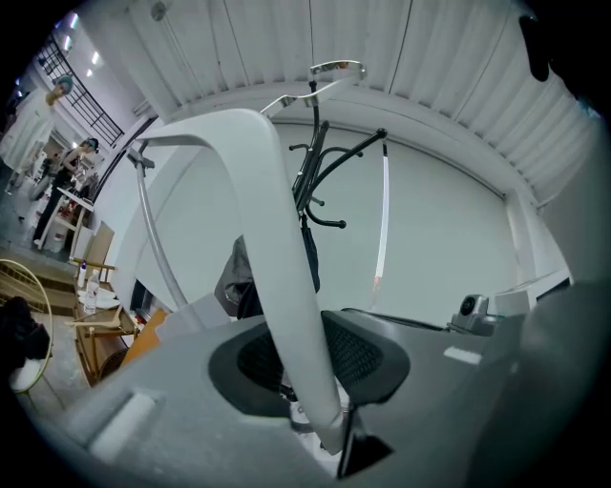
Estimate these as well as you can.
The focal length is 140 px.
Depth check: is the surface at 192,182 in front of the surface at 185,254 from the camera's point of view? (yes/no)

no

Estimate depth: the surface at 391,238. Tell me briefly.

Close to 77.9 centimeters.

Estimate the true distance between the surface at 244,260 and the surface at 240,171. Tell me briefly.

About 25.9 centimeters, straight-line.

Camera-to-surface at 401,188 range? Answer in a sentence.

The surface at 401,188 sits about 89.4 centimeters away.

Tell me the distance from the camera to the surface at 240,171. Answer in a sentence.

The surface at 240,171 sits about 7.8 centimeters away.

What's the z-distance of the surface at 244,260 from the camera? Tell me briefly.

Maybe 30.4 centimeters.

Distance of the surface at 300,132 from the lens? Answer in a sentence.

It's roughly 114.2 centimeters from the lens.

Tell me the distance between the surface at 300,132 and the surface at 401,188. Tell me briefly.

Roughly 100.8 centimeters in a straight line.

